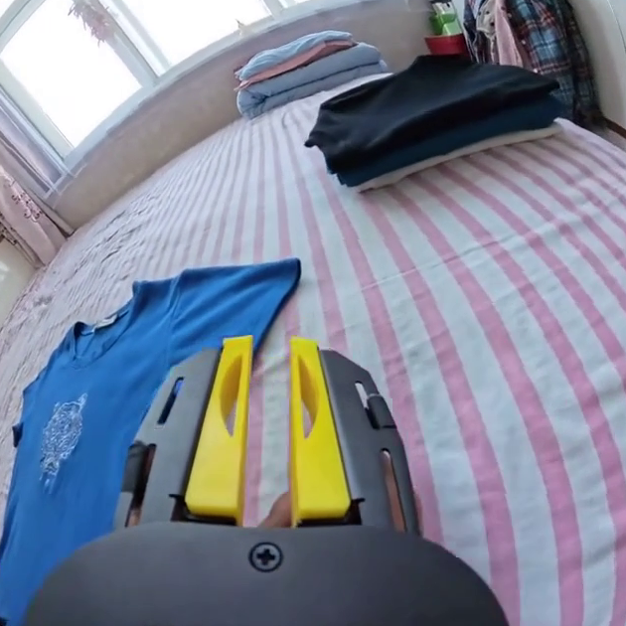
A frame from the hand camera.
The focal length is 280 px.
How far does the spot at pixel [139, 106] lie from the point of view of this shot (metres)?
approximately 1.495 metres
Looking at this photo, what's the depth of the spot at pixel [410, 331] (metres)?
approximately 0.255 metres
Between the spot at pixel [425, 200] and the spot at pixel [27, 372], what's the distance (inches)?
approximately 52.0 inches
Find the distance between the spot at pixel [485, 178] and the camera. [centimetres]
approximately 34.4 centimetres
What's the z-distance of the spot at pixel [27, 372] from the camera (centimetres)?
approximately 67.0 centimetres
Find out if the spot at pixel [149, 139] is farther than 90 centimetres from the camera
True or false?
true
